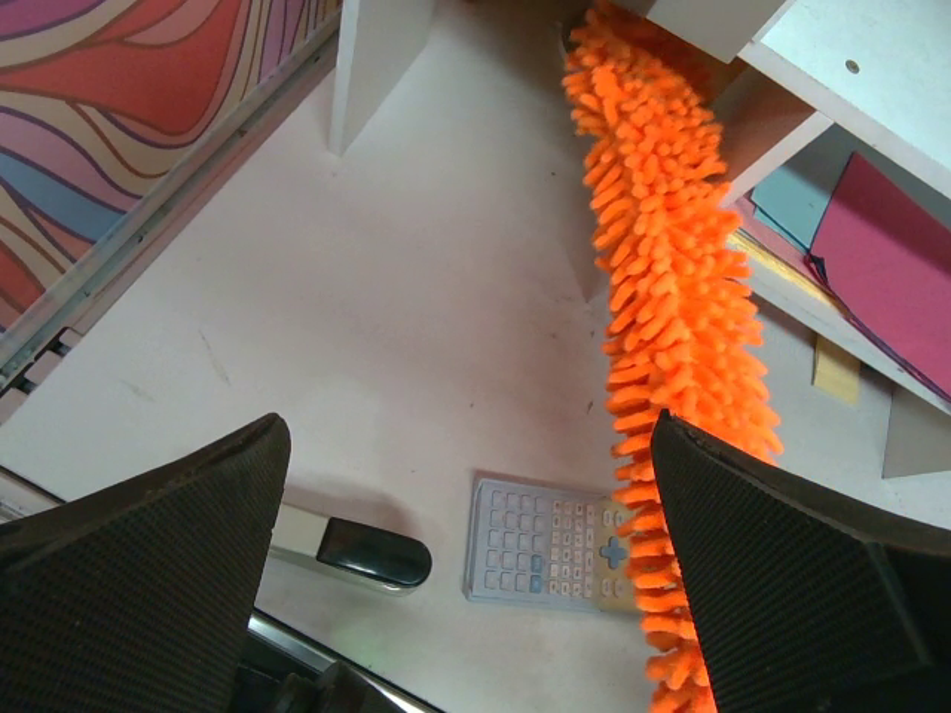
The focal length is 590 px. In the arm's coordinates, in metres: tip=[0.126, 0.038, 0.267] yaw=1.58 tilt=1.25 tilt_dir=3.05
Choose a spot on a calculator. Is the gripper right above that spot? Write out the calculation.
Calculator: pixel (550, 542)
Where the gripper would land: (352, 515)
Gap right in the image ≈ 0.134 m
Gap up in the image ≈ -0.016 m
Image right, in the arm's axes = (cos(yaw), sin(yaw)) = (cos(1.58), sin(1.58)) = (-0.009, 1.000)
Image up, in the arm's axes = (-sin(yaw), cos(yaw)) = (-1.000, -0.009)
Move = gap right * image right + gap up * image up = 0.134 * (-0.009, 1.000) + (-0.016) * (-1.000, -0.009) = (0.015, 0.134) m
Goal = tip + move = (0.126, 0.038) + (0.015, 0.134) = (0.141, 0.172) m
Length of the move = sqrt(0.015^2 + 0.134^2) = 0.135 m
Lined up (within 0.02 m)? 0.135 >= 0.02, so no
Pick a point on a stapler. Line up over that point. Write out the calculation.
Stapler: pixel (349, 550)
Where the gripper would land: (352, 515)
Gap right in the image ≈ -0.005 m
Gap up in the image ≈ -0.024 m
Image right, in the arm's axes = (cos(yaw), sin(yaw)) = (cos(1.58), sin(1.58)) = (-0.009, 1.000)
Image up, in the arm's axes = (-sin(yaw), cos(yaw)) = (-1.000, -0.009)
Move = gap right * image right + gap up * image up = -0.005 * (-0.009, 1.000) + (-0.024) * (-1.000, -0.009) = (0.024, -0.005) m
Goal = tip + move = (0.126, 0.038) + (0.024, -0.005) = (0.150, 0.033) m
Length of the move = sqrt(0.024^2 + (-0.005)^2) = 0.025 m
Already lined up (within 0.02 m)? 0.025 >= 0.02, so no
